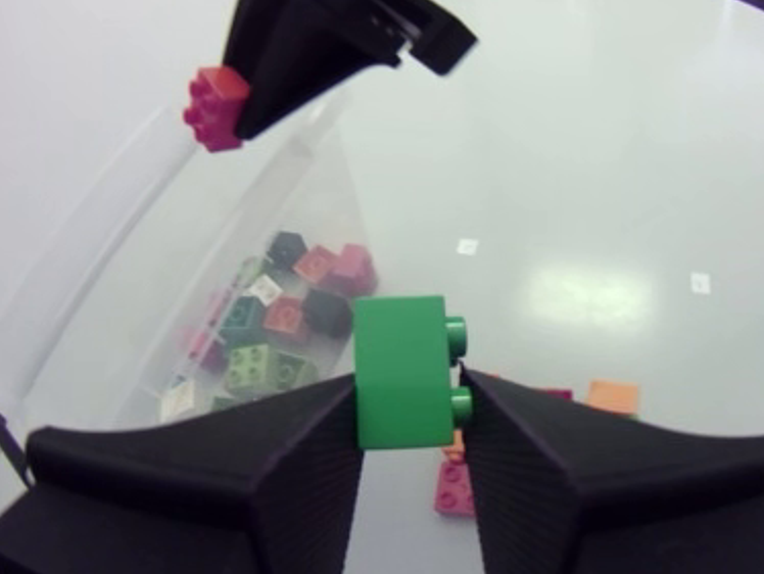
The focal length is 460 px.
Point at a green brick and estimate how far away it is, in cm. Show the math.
Position in the image: (405, 368)
Opposite edges: (408, 297), (415, 448)
Size in pixels = sqrt((415 - 408)^2 + (448 - 297)^2) = 151 px
Actual size: about 3.0 cm
Distance = focal length * actual size / size in pixels = 460 * 3.0 / 151 = 9.1 cm
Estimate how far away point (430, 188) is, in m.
0.45
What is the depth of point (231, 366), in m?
0.22
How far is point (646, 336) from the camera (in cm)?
29.6
